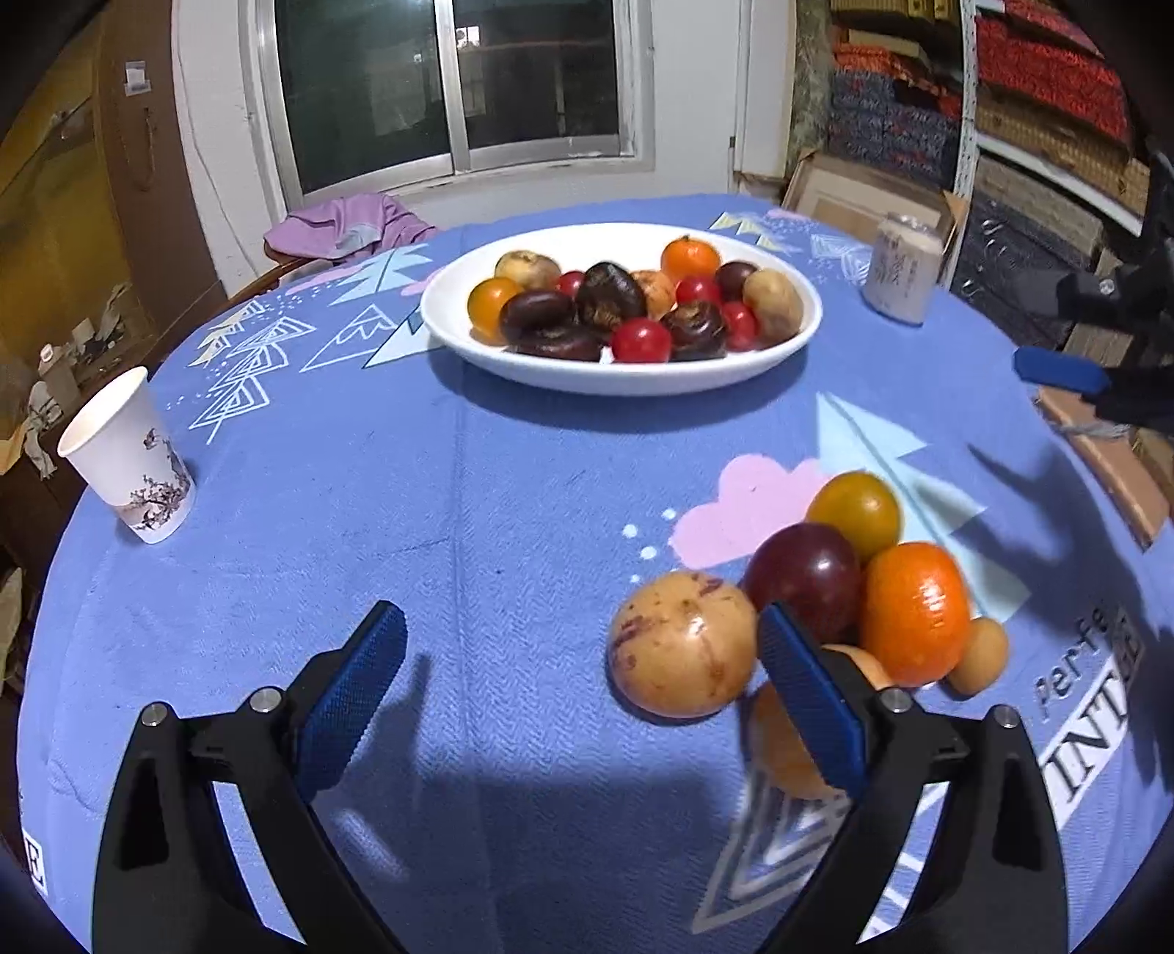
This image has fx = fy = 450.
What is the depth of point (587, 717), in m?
0.125
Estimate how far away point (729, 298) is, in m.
0.256
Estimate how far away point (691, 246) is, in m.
0.284
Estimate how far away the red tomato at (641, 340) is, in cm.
22.1
